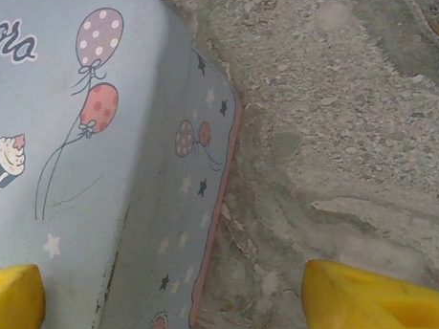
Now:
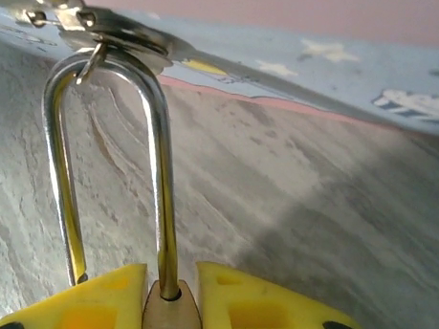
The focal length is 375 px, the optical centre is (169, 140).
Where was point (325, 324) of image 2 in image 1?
on the gripper
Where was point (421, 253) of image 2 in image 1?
out of view
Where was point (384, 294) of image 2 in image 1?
out of view
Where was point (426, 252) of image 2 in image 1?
out of view
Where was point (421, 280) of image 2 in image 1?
out of view
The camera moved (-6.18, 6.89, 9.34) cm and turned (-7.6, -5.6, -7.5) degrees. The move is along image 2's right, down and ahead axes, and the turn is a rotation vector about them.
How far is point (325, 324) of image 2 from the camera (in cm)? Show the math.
Match in image 1: it moves with the camera, so can't triangulate
Depth by eye ~ 6.2 cm
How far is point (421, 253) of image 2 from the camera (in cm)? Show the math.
Match in image 1: out of view, so can't triangulate
Depth by eye ~ 7.4 cm
